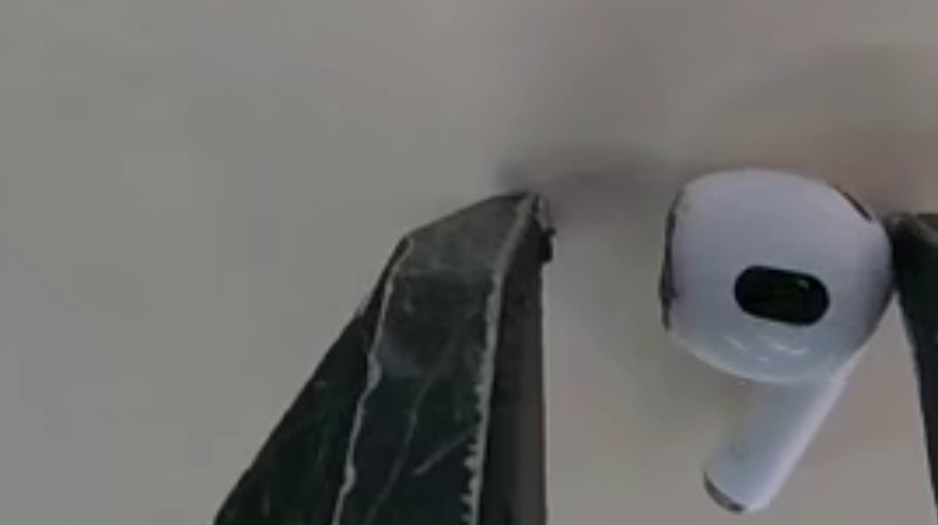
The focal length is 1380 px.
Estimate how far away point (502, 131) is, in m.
0.10
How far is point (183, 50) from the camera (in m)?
0.10
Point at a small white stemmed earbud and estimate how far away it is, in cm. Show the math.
Pixel: (778, 260)
Opposite edges: (680, 341), (866, 341)
Size in pixels = 866 - 680 = 186 px
Real size ≈ 1.3 cm
Depth = focal length × real size / size in pixels = 1380 × 1.3 / 186 = 9.6 cm
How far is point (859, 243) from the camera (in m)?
0.10
